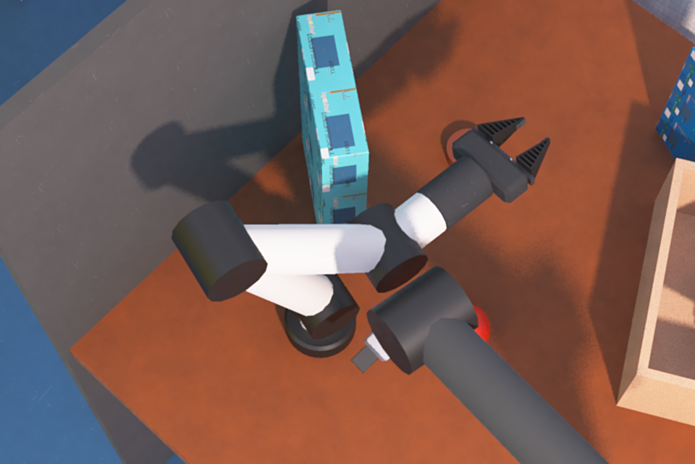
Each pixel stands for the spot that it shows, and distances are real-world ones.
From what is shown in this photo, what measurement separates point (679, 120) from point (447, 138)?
1.025ft

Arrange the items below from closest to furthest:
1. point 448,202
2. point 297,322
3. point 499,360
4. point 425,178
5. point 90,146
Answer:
point 499,360 < point 90,146 < point 448,202 < point 297,322 < point 425,178

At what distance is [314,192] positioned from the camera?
1650 mm

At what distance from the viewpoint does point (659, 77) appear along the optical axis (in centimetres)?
180.9

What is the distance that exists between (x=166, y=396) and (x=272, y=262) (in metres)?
0.377

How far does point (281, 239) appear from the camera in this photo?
4.308 feet

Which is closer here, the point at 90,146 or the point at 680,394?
the point at 90,146

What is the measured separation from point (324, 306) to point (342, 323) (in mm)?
57

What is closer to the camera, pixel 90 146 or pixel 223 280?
pixel 223 280

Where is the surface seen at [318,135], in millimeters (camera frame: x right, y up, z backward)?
(-32, 107, -1419)

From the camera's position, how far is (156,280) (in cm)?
167.0

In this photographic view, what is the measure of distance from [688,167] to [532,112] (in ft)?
0.848

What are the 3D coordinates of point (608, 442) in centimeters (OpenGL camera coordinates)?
(32.5, -26.2, -158.1)

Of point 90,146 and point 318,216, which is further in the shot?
point 318,216

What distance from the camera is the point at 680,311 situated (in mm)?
1653

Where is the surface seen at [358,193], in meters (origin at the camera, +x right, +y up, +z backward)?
(0.013, 0.046, -1.498)

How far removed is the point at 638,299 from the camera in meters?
1.640

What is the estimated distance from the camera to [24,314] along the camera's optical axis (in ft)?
7.873

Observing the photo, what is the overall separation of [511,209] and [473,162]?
0.277 m

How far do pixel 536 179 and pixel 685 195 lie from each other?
199 mm

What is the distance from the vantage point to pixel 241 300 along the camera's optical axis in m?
1.659

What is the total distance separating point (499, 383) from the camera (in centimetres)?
119.0

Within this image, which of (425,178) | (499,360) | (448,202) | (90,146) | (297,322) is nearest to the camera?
(499,360)
